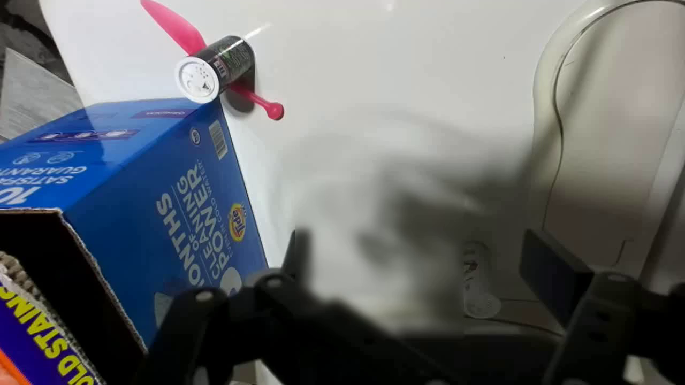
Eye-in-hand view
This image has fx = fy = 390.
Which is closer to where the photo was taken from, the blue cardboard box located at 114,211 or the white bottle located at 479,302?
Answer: the blue cardboard box
